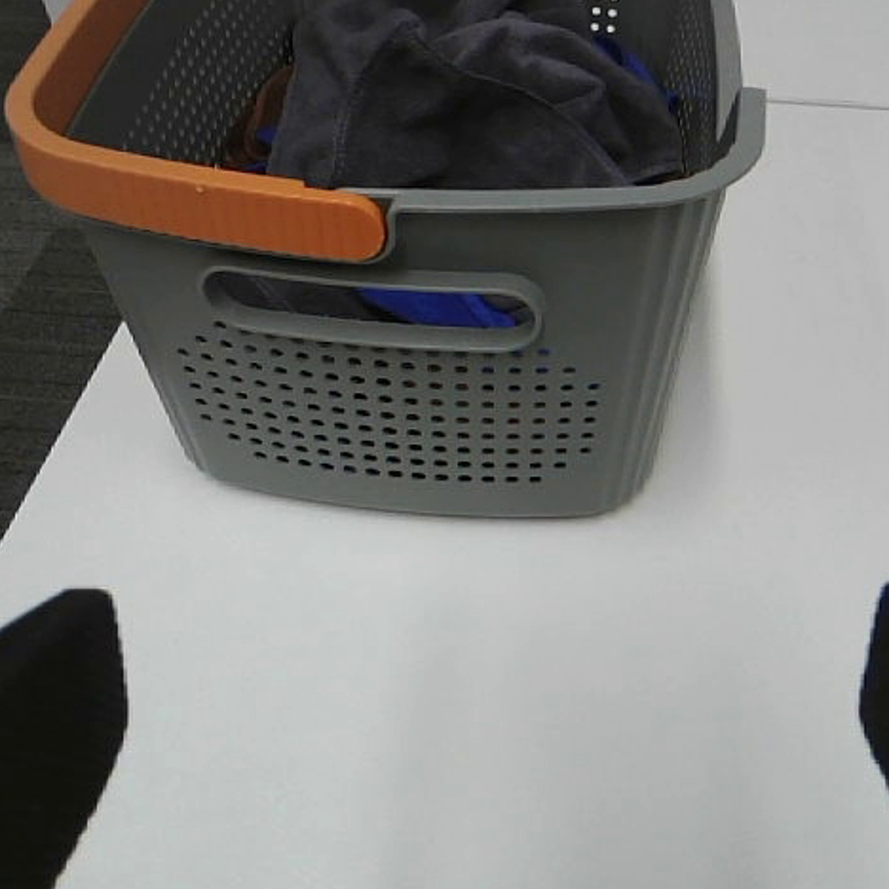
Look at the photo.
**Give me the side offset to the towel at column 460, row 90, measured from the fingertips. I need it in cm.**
Left: 1.1 cm.

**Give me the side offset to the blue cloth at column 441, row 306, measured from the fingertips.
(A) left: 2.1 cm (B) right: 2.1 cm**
A

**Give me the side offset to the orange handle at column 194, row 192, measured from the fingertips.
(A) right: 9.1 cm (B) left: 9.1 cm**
B

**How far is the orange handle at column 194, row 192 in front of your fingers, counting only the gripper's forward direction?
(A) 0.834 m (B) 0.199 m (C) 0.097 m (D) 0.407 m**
B

